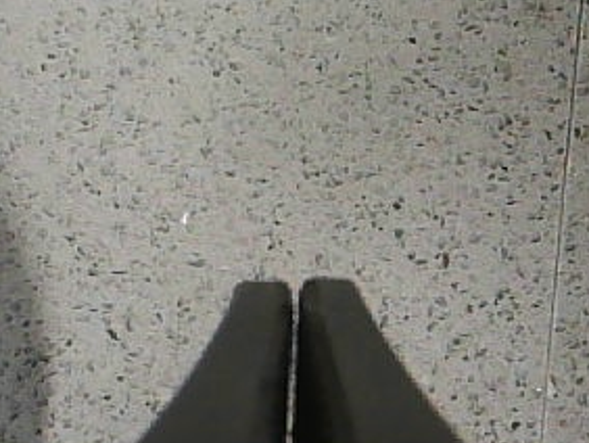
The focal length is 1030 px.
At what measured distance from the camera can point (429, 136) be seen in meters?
0.310

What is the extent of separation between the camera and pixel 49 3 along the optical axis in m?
0.313

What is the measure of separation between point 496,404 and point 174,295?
0.095m

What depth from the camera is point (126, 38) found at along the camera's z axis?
31.2 centimetres

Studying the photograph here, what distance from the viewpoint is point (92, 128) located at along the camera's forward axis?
0.307m

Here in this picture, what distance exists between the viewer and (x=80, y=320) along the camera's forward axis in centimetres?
29.7

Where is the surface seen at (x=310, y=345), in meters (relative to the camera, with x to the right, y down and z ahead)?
(0.002, 0.012, 0.102)

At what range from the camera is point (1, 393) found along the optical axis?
29.3 centimetres

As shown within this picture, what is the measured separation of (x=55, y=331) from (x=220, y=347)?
0.676 feet

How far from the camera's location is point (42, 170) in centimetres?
30.4

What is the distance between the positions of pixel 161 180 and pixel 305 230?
45mm

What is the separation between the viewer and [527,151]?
311 millimetres

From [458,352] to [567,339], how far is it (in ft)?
0.104

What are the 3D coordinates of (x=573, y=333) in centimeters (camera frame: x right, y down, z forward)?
(8.0, 3.2, 30.3)

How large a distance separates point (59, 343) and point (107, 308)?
16 millimetres

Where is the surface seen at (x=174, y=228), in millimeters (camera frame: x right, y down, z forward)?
(-35, 2, 303)

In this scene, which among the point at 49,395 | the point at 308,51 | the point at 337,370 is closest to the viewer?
the point at 337,370

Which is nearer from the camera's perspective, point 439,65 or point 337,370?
point 337,370

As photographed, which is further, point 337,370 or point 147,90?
point 147,90

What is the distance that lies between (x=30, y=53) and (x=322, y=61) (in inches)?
3.50

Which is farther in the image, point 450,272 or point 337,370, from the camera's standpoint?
point 450,272

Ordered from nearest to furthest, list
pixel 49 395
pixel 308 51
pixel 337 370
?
1. pixel 337 370
2. pixel 49 395
3. pixel 308 51

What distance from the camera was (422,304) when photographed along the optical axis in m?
0.302
